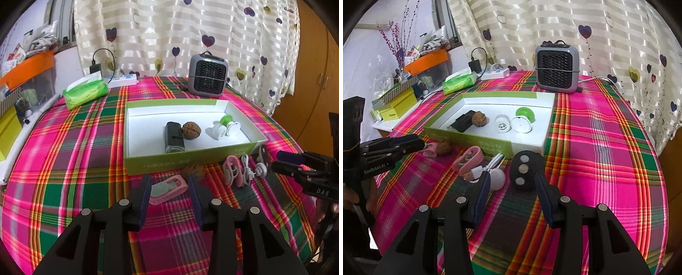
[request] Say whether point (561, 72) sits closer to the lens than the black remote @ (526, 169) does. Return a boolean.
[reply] false
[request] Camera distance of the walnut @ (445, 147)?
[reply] 19.1 cm
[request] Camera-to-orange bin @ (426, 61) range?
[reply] 45.3 cm
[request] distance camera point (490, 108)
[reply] 29.4 cm
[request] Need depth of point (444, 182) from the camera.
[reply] 16.5 cm
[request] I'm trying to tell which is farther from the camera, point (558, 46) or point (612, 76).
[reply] point (612, 76)
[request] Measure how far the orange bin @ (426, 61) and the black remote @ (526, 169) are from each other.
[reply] 69.0 cm
